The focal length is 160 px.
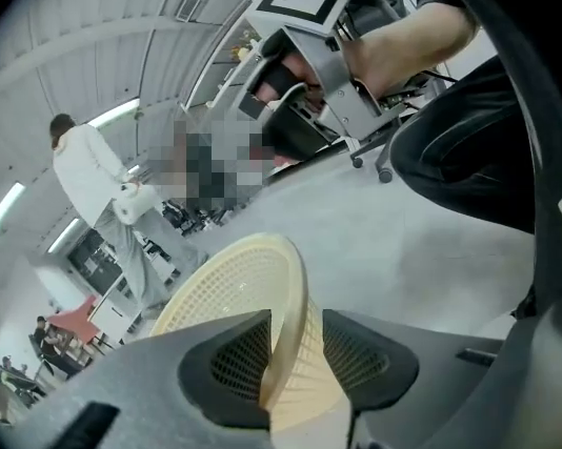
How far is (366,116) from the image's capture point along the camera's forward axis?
0.109m

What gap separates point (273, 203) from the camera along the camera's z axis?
1.463 metres

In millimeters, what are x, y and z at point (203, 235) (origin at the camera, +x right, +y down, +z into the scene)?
(-1339, 172, 2650)

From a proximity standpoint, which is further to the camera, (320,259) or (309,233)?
(309,233)

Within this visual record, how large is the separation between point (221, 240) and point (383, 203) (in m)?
1.429

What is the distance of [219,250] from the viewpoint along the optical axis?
1.302m

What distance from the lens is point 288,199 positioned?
4.224 ft

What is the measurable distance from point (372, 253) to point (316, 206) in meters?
0.510

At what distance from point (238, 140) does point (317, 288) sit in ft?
1.320

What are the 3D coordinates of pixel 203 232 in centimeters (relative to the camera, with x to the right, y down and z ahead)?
(-143.1, 14.6, 283.5)

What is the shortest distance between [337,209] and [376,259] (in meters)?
0.366

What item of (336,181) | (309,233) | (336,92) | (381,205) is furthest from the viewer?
(336,181)

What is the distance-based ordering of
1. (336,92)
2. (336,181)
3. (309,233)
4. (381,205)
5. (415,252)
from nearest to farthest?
(336,92) < (415,252) < (381,205) < (309,233) < (336,181)

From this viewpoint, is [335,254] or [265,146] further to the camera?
[335,254]

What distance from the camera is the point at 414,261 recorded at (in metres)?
0.290

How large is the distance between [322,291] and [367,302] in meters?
0.128

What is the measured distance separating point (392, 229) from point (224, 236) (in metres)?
1.496

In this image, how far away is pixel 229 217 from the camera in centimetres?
230.8

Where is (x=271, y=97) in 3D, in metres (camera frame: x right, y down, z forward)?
(-0.010, -0.104, 0.112)

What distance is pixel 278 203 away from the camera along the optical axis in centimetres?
136.2

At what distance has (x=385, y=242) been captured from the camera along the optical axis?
0.388 metres

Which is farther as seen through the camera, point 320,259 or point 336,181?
point 336,181

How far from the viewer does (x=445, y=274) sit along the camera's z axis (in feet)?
0.706
